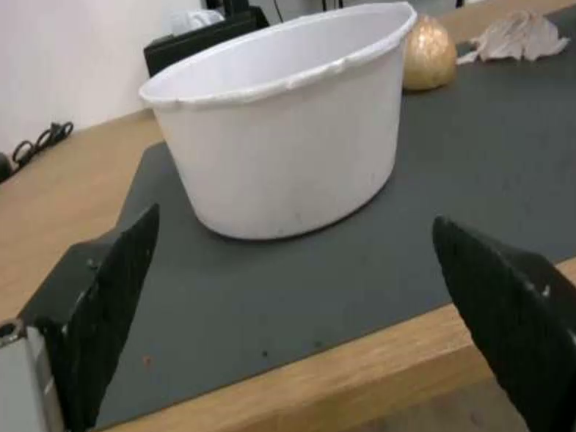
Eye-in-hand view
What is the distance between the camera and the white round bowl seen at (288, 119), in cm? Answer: 21.4
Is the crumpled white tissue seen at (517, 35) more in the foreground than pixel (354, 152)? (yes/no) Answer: No.
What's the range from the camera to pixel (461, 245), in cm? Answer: 10.9
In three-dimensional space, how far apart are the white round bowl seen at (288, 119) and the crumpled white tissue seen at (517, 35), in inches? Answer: 15.7
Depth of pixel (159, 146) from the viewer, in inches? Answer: 20.0
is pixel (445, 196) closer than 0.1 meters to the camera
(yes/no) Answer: No.
